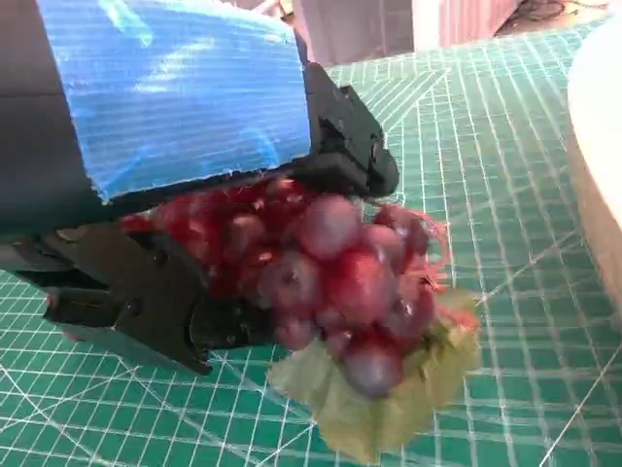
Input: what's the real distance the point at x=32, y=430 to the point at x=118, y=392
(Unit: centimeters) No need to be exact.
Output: 4 centimetres.
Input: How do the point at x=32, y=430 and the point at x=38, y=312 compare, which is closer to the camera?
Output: The point at x=32, y=430.
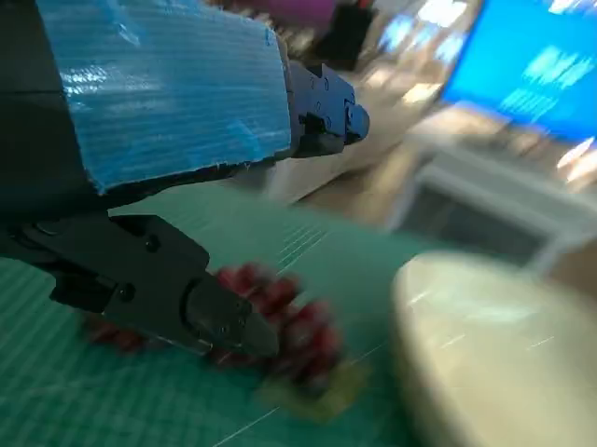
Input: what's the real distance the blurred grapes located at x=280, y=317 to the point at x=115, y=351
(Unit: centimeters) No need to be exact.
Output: 10 centimetres.
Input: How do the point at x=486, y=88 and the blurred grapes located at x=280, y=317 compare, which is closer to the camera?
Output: The blurred grapes located at x=280, y=317.
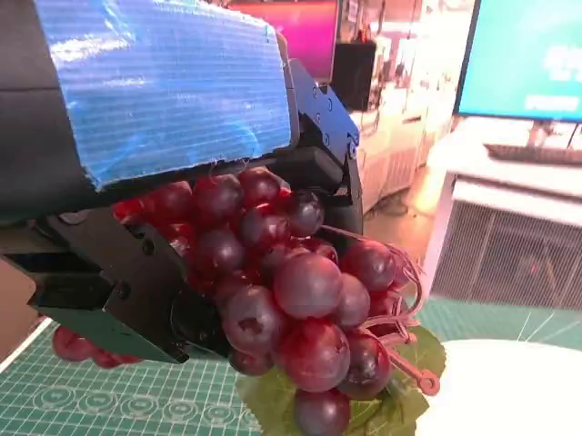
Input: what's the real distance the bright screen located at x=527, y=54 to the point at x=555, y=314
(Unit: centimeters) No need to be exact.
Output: 93 centimetres.
